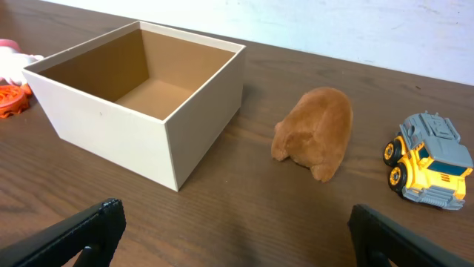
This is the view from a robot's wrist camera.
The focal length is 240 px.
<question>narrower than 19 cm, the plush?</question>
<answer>Yes.</answer>
